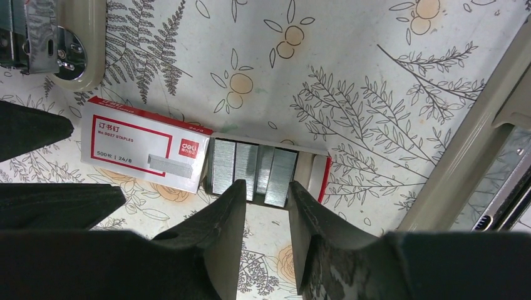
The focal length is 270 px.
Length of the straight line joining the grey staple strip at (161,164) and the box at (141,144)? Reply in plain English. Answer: The distance is about 1.6 cm.
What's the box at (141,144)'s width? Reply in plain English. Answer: roughly 3.9 cm
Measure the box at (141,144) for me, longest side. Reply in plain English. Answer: About 6.8 cm, I think.
